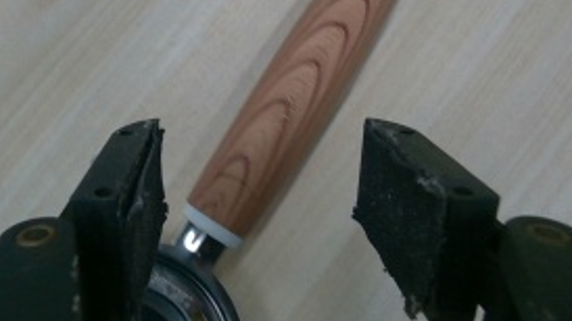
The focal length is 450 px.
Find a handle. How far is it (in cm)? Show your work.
Position in the image: (289, 109)
Opposite edges: (278, 50), (343, 92)
Span in pixels = √((343 - 278)² + (92 - 50)²) = 77 px
Actual span ≈ 2.4 cm
Distance from the camera = focal length × actual span / span in pixels = 450 × 2.4 / 77 = 14.0 cm
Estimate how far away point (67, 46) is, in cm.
16.0
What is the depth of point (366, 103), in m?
0.149
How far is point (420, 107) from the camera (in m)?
0.148
